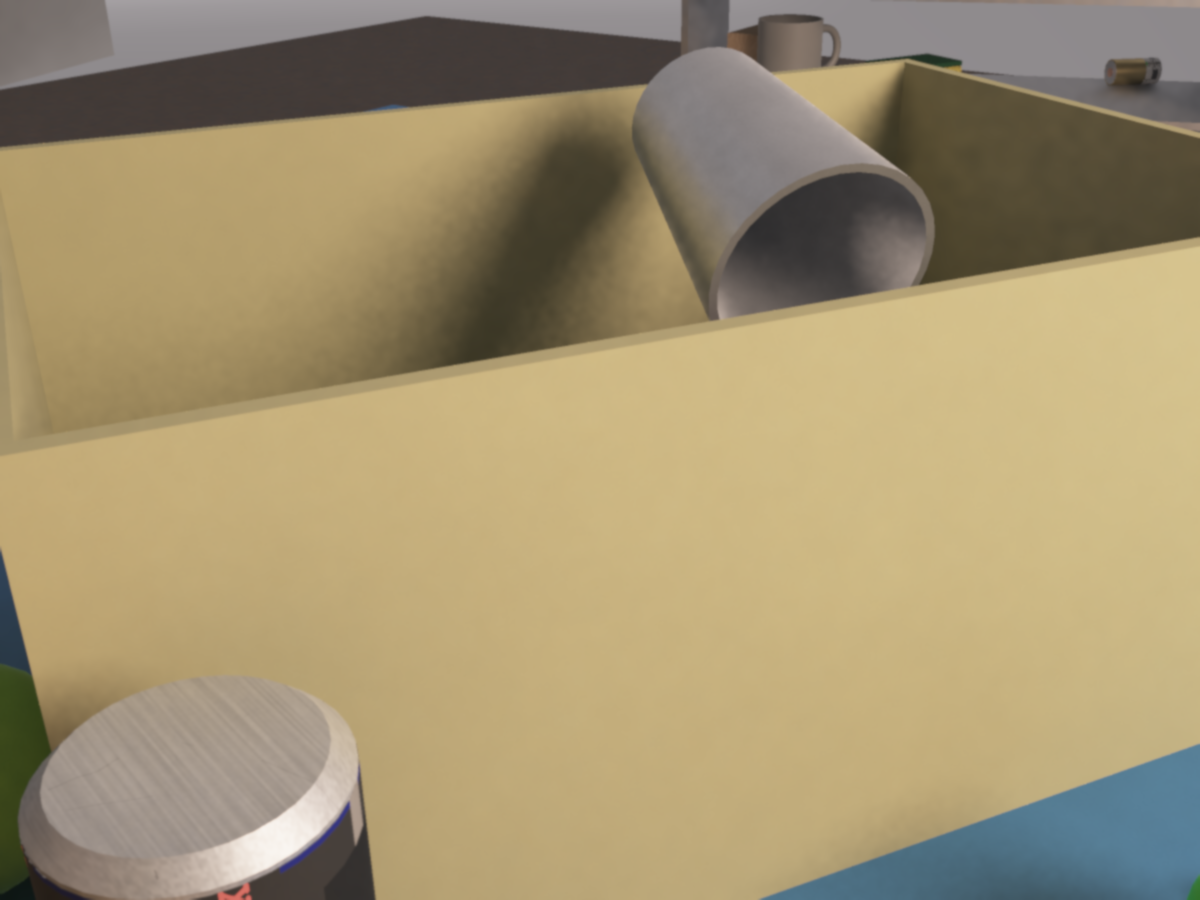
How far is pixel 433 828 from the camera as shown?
0.303 metres

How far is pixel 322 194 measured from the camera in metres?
0.491

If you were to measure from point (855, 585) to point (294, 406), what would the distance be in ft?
0.496

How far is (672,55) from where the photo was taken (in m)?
5.171

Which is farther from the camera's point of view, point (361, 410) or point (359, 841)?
point (361, 410)

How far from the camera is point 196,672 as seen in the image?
10.30 inches

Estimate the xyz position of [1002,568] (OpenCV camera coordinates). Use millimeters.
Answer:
(107, 31, 346)

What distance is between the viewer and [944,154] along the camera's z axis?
0.557 metres

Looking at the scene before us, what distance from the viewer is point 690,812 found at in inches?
13.21

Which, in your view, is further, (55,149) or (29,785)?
(55,149)

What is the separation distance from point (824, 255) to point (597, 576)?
0.695 feet

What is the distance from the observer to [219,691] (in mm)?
226

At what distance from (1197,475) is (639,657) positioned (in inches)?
6.76

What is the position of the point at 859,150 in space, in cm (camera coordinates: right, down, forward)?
(8.0, -9.2, 40.2)

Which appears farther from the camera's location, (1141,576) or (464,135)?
(464,135)

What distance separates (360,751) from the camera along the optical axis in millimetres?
286

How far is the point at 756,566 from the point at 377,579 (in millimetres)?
93

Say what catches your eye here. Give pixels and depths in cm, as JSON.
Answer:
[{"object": "cup", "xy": [752, 157], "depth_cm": 40.5}]
